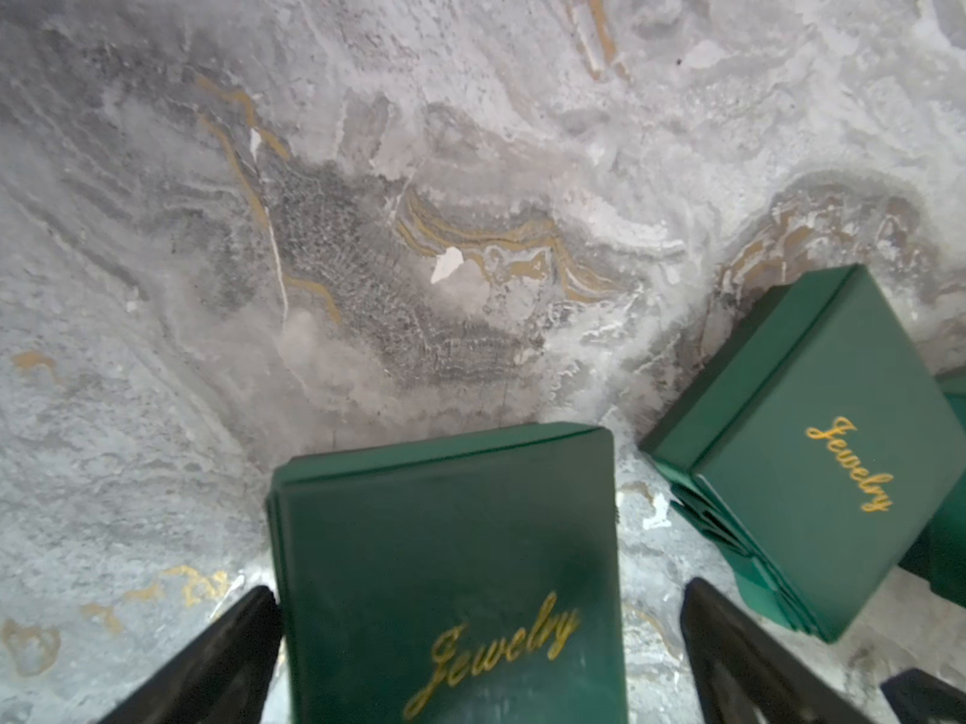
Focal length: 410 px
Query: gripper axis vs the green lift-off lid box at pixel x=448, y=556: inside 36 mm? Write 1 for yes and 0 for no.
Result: 1
